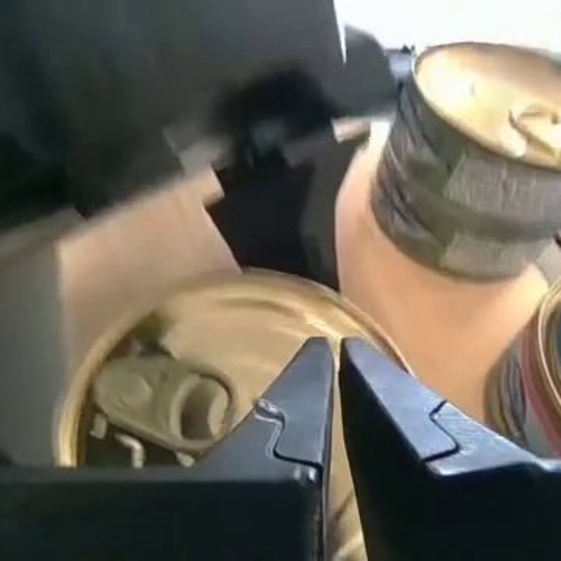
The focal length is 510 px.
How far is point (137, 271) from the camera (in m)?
0.193
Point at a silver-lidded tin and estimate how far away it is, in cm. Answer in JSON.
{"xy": [508, 141], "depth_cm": 17.9}
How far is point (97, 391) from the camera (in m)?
0.127
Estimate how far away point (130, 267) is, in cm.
19.4
